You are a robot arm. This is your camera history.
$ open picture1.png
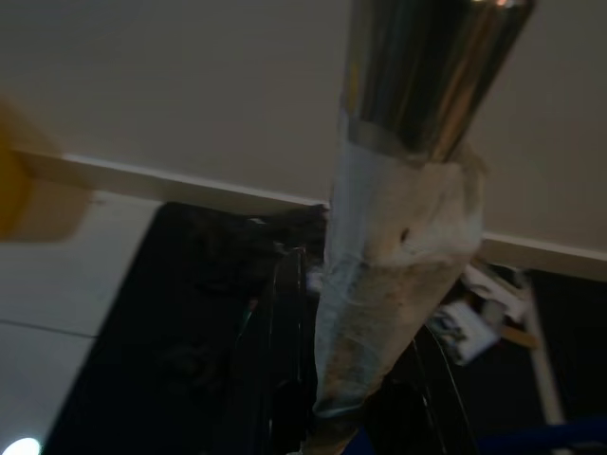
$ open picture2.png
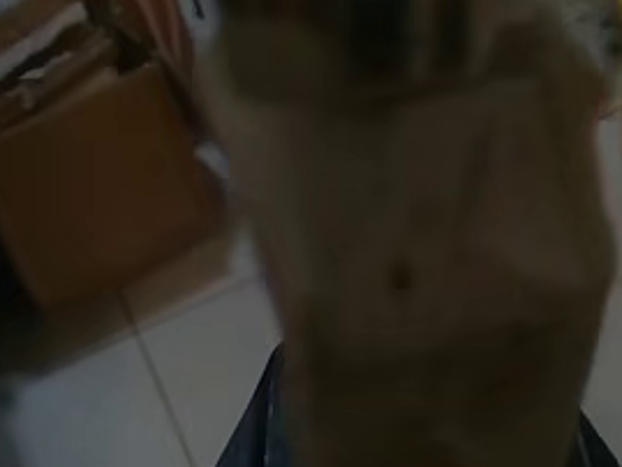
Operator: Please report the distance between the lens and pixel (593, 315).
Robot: 6.3 centimetres
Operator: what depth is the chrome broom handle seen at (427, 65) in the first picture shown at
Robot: 5.1 centimetres
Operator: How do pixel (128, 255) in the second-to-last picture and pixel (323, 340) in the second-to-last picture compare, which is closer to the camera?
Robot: Pixel (323, 340) in the second-to-last picture
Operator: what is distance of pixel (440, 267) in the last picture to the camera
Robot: 5.9 centimetres
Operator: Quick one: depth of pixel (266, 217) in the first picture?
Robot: 91.2 centimetres
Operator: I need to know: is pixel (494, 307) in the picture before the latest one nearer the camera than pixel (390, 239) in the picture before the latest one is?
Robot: No
